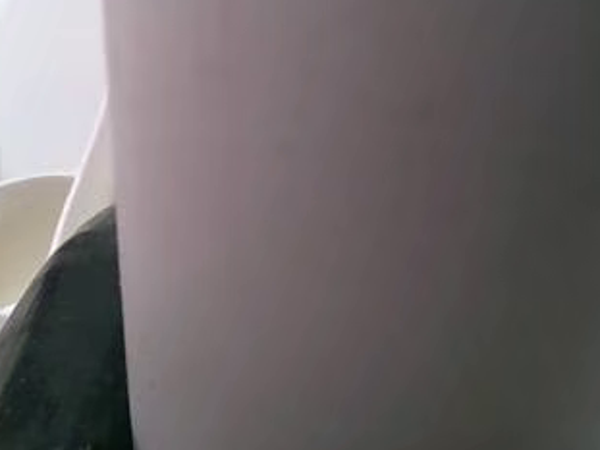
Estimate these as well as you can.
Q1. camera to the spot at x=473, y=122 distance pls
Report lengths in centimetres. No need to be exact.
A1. 5cm

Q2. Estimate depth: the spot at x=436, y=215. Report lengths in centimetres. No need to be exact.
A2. 6cm

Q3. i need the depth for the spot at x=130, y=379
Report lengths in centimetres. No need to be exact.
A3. 6cm

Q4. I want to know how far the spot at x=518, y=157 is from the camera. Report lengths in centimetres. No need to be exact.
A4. 5cm

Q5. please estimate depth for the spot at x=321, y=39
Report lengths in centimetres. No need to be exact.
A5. 5cm

